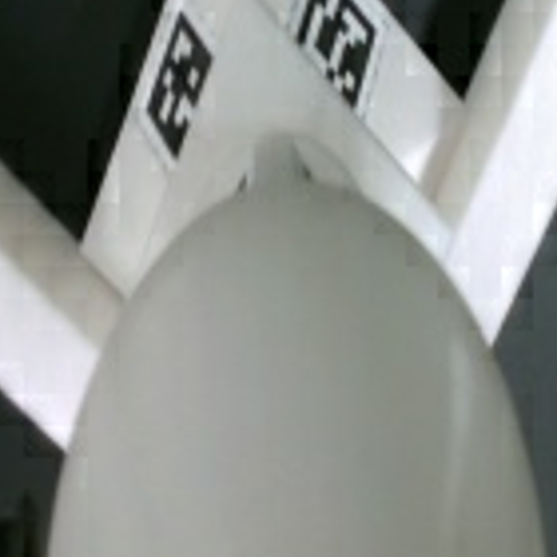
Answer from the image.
[request] Compute the norm of the vector from the surface at <519, 188> to the surface at <471, 1>.
[reply] 40 millimeters.
[request] Compute the norm of the vector from the surface at <535, 69> to the surface at <129, 551>.
[reply] 138 millimeters.
[request] Compute the norm of the vector from the surface at <89, 49> to the surface at <391, 395>.
[reply] 146 millimeters.
[request] What's the z-distance of the surface at <535, 69> from the camera?
[reply] 166 millimeters.
[request] Give me the range from the camera to the surface at <519, 188>.
[reply] 172 millimeters.
[request] Distance from camera: which is greater, the surface at <129, 551> or the surface at <471, 1>?
[reply] The surface at <471, 1>.
[request] Which is farther away in this picture, the surface at <89, 49> or the surface at <332, 364>?
[reply] The surface at <89, 49>.
[request] Find the distance between the surface at <391, 395> and the camera.
[reply] 69 millimeters.
